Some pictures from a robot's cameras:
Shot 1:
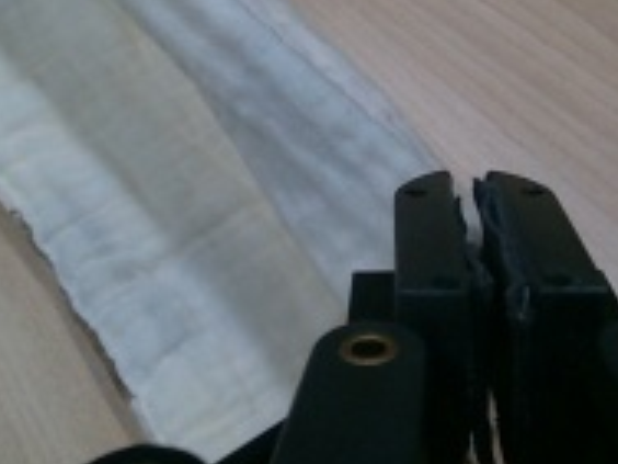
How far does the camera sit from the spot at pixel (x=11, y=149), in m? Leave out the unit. 0.200
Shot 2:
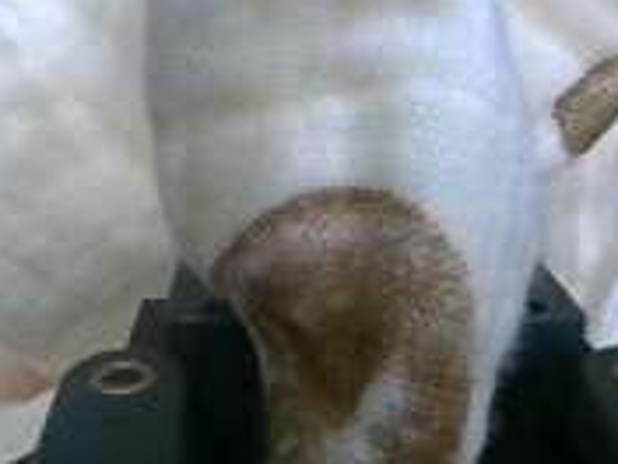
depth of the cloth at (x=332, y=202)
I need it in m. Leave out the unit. 0.070
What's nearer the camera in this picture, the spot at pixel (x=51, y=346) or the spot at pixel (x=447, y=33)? spot at pixel (x=447, y=33)
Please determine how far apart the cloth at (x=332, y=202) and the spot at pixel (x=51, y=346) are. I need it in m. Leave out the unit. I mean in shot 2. 0.072
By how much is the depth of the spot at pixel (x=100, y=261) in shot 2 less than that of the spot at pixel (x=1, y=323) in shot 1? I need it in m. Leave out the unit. 0.066
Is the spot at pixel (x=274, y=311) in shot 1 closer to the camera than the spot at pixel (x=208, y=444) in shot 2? no
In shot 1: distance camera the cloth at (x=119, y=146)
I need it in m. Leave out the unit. 0.195
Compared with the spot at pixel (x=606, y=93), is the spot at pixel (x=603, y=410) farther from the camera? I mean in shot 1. no
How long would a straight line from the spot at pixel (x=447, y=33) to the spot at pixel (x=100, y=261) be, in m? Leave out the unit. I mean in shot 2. 0.064
